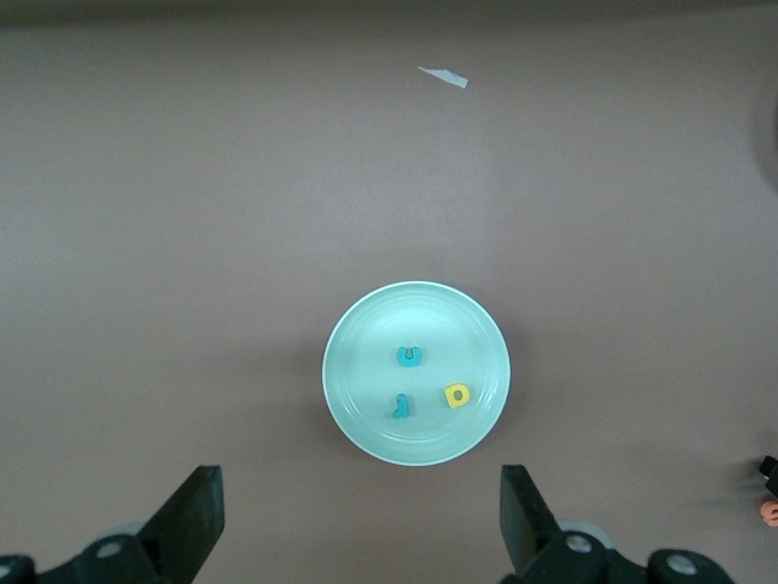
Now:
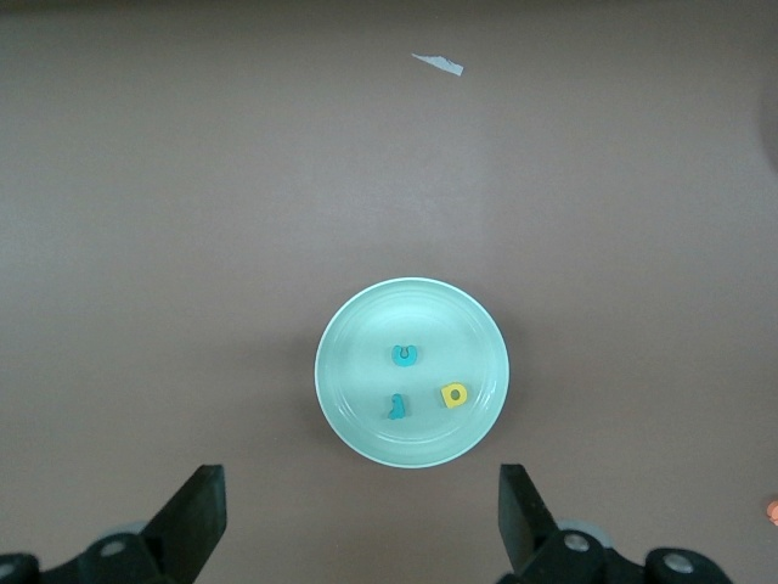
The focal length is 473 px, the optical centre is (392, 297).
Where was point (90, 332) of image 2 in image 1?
[105, 332]
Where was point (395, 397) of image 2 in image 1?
[400, 397]
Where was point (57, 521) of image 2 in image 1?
[70, 515]
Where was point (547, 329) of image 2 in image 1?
[547, 332]
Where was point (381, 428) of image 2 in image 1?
[385, 427]
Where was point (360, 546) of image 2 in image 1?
[364, 543]
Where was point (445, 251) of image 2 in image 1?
[449, 256]
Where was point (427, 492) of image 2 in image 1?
[430, 490]
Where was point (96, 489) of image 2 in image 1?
[108, 485]
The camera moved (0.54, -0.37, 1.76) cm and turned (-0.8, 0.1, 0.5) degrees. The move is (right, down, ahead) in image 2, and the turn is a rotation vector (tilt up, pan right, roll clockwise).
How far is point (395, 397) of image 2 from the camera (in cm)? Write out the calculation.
Same point in image 1: (400, 397)
Lens distortion: small
Without the rotation = (400, 397) rotated by (0.8, -0.1, -0.5) degrees = (400, 390)
Shift in y = 390 - 397 = -7 px, too small to triangulate
Estimated depth ≈ 49.8 cm
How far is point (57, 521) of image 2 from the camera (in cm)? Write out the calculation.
Same point in image 1: (70, 515)
Lens distortion: small
Without the rotation = (70, 515) rotated by (0.8, -0.1, -0.5) degrees = (73, 510)
Shift in x = 73 - 57 = 16 px
Pixels from centre = 73 - 392 = -319 px
Depth = (focal length · move right - pixels from centre · move ahead) / shift = (473 · 0.54 - (-319) · 1.76) / 16 = (255.42 - (-561.44)) / 16 = 816.86 / 16 = 51.1 cm
